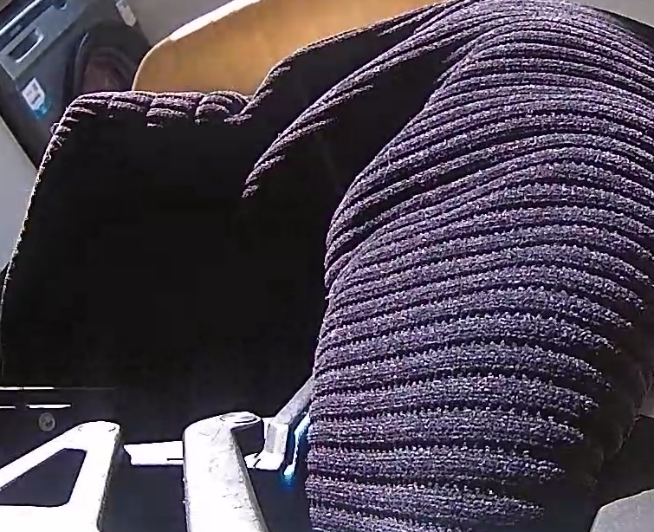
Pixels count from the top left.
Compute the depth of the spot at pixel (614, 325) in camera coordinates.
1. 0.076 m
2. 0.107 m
1
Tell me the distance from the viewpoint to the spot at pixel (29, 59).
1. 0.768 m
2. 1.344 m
2
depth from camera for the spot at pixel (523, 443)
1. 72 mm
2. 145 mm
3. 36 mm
1
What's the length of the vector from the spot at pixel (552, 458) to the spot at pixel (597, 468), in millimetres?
7 mm
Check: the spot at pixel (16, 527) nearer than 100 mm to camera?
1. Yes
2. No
1
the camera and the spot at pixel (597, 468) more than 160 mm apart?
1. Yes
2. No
2
